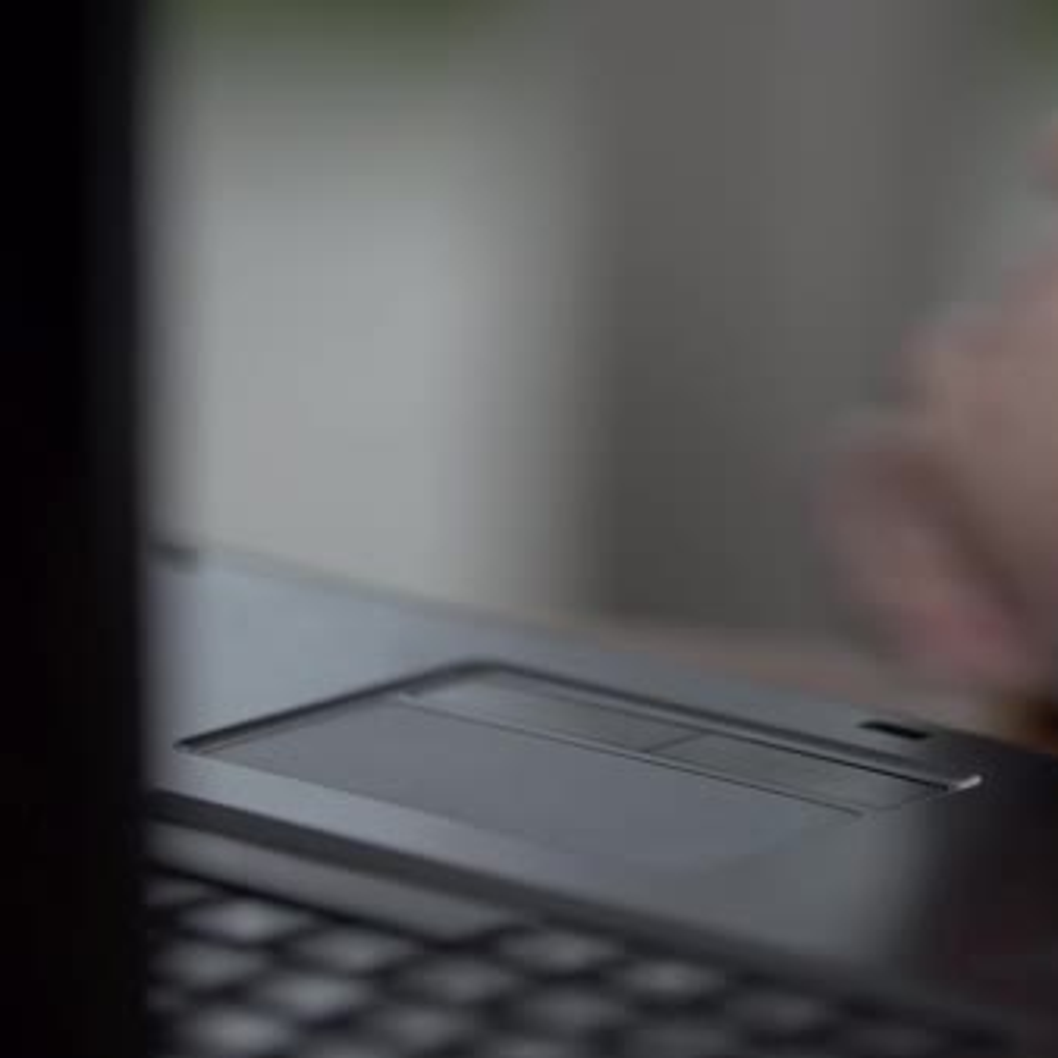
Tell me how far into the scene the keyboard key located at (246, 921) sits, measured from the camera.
55.1 cm
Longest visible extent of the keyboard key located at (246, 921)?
1.7 cm
